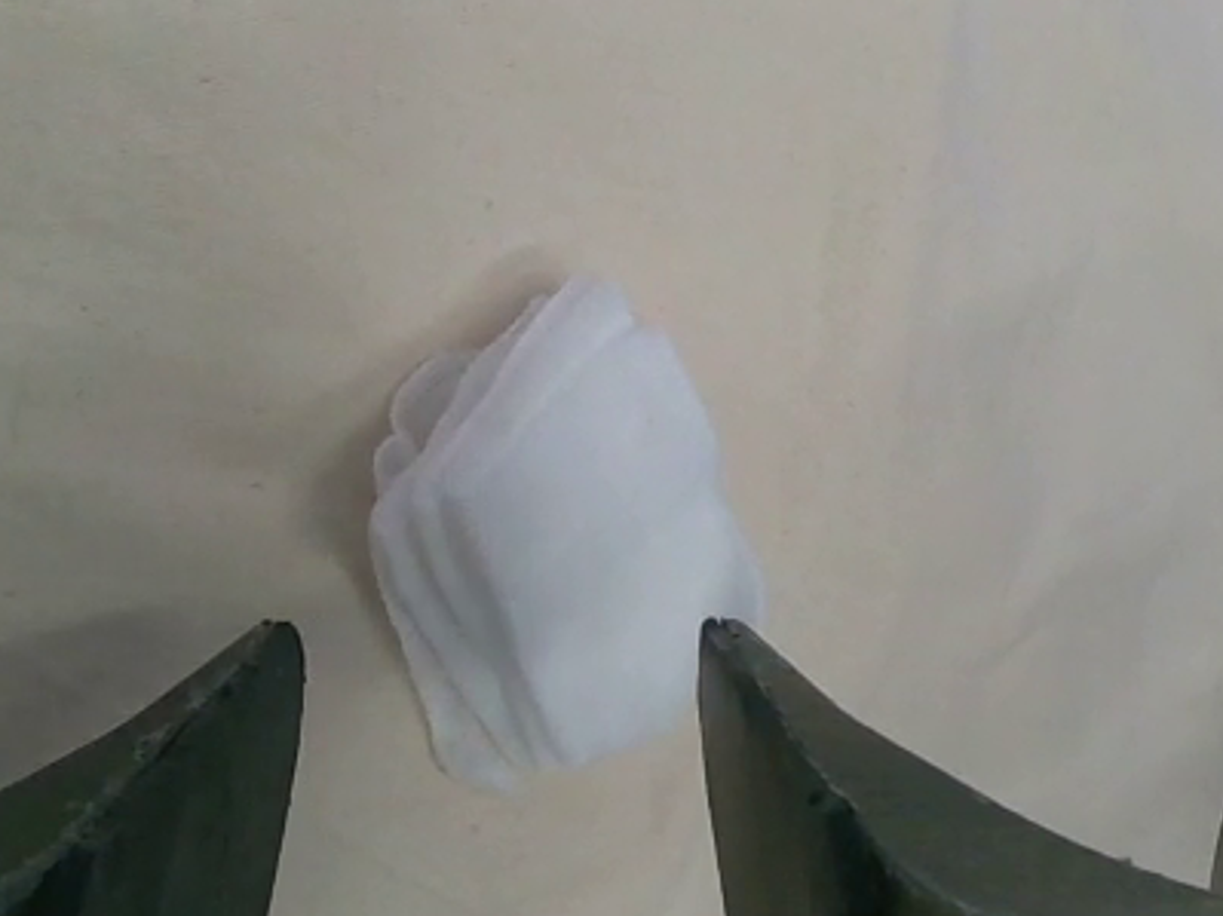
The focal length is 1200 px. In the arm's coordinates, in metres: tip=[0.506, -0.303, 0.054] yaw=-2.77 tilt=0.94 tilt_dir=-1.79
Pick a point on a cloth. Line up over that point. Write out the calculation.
Cloth: at (81, 84)
Going straight down, the gripper lands at: (398, 596)
Offset right in the image: about -0.039 m
Offset up in the image: about 0.067 m
Image right, in the arm's axes = (cos(yaw), sin(yaw)) = (cos(-2.77), sin(-2.77)) = (-0.932, -0.363)
Image up, in the arm's axes = (-sin(yaw), cos(yaw)) = (0.363, -0.932)
Move = offset right * image right + offset up * image up = -0.039 * (-0.932, -0.363) + 0.067 * (0.363, -0.932) = (0.061, -0.048) m
Target = tip + move = (0.506, -0.303) + (0.061, -0.048) = (0.567, -0.351) m
Distance to move = sqrt(0.061^2 + (-0.048)^2) = 0.078 m
Lined up already (within 0.02 m)? 0.078 >= 0.02, so no
